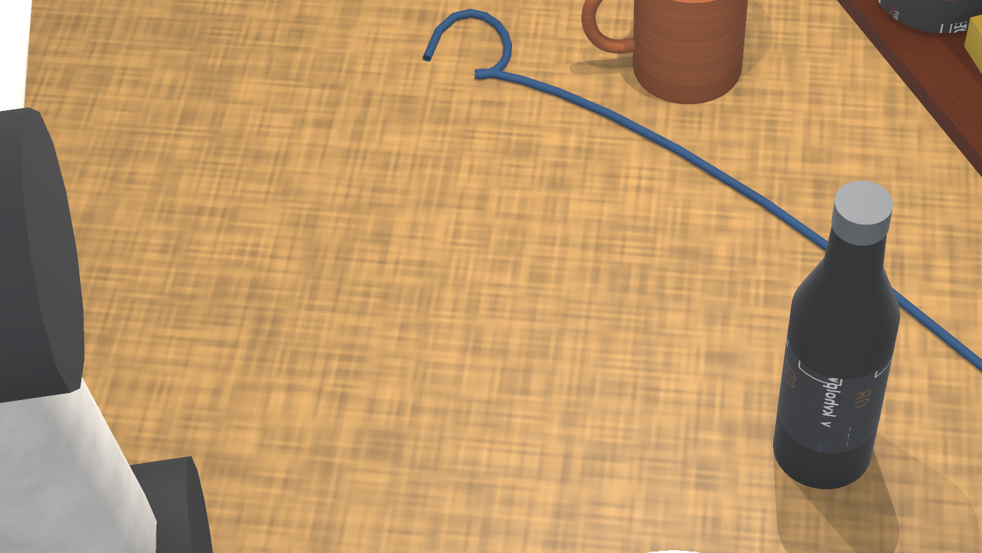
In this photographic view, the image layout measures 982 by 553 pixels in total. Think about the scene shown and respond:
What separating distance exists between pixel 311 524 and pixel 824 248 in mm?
384

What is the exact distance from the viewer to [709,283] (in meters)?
1.268

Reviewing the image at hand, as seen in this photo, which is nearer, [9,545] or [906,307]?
[9,545]

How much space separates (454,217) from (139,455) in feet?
0.878

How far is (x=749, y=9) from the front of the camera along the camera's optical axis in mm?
1422

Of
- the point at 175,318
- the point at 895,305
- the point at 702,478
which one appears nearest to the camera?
the point at 895,305

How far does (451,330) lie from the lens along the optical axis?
1253 mm

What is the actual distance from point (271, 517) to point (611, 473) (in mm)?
207

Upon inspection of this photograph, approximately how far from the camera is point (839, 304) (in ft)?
3.425

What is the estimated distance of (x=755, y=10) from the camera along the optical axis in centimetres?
142.2

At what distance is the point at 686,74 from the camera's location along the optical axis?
134.3 centimetres

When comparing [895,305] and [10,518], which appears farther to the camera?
[895,305]

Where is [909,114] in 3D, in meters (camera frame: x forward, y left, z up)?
(1.352, -0.291, 0.113)

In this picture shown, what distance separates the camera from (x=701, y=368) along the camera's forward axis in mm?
1226

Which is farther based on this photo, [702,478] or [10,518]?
[702,478]

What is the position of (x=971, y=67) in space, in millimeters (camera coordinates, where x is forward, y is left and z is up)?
(1357, -335, 146)

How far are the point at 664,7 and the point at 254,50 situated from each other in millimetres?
312

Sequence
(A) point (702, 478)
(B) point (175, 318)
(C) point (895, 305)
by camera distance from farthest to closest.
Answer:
(B) point (175, 318) → (A) point (702, 478) → (C) point (895, 305)

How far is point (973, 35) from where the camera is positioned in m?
1.348

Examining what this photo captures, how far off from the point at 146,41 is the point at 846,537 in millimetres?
632

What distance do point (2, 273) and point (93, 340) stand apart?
63.6cm

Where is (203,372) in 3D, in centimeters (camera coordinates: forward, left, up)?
(124.0, 18.4, -6.1)

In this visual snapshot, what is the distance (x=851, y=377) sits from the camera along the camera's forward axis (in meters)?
1.077
